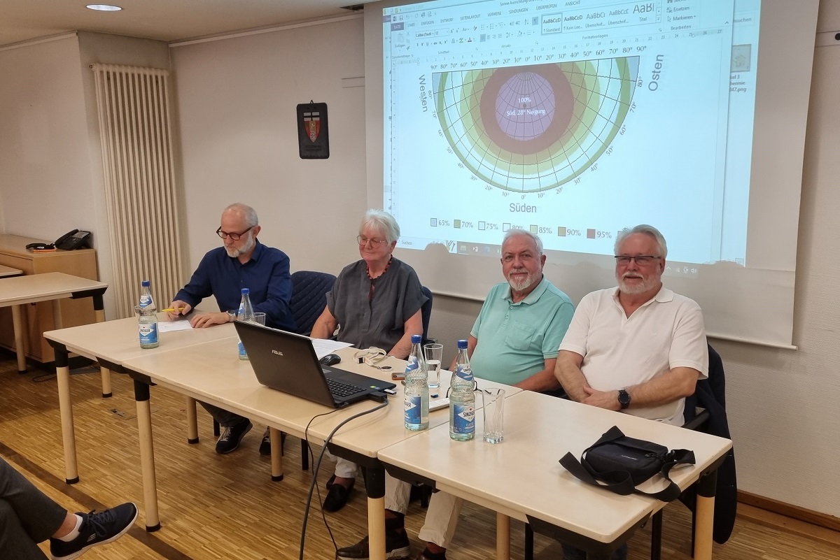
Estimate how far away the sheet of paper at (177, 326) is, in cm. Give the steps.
Edge pixels: (158, 327), (190, 324)
Physical size ≈ 15.3 cm
Size in the image = √((190 − 158)² + (327 − 324)²) = 32 px
Focal length ≈ 690 px
Depth = focal length × physical size / size in the image = 690 × 15.3 / 32 = 329.9 cm
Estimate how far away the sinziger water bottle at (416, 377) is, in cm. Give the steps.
Edge pixels: (416, 334), (416, 431)
Physical size ≈ 27.2 cm
Size in the image = 431 − 334 = 97 px
Depth = focal length × physical size / size in the image = 690 × 27.2 / 97 = 193.5 cm
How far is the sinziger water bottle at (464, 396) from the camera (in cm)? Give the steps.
Edge pixels: (462, 339), (462, 441)
Physical size ≈ 27.3 cm
Size in the image = 441 − 339 = 102 px
Depth = focal length × physical size / size in the image = 690 × 27.3 / 102 = 184.7 cm
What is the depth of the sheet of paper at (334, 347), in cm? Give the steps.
Edge pixels: (318, 359), (353, 344)
Physical size ≈ 15.2 cm
Size in the image = √((353 − 318)² + (359 − 344)²) = 38 px
Depth = focal length × physical size / size in the image = 690 × 15.2 / 38 = 276.0 cm
